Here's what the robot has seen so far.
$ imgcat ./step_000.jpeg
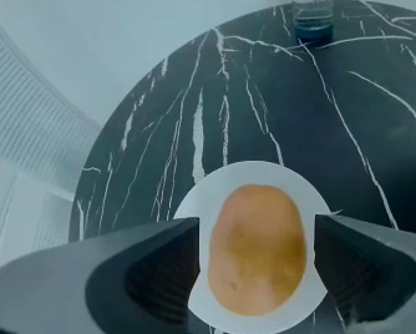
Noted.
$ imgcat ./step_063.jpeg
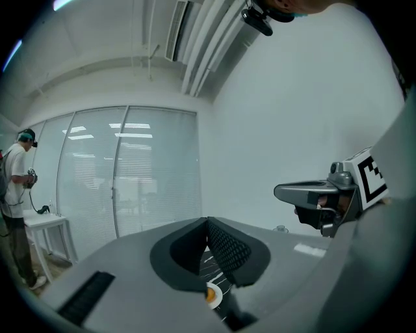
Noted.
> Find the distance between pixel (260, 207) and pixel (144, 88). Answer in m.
2.359
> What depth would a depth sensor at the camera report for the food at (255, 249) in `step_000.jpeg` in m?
0.110
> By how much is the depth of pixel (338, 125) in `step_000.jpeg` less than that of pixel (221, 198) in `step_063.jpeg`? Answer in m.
1.065
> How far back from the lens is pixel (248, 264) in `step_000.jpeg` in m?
0.111
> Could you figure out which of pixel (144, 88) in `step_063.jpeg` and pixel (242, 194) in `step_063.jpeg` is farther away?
pixel (144, 88) in `step_063.jpeg`
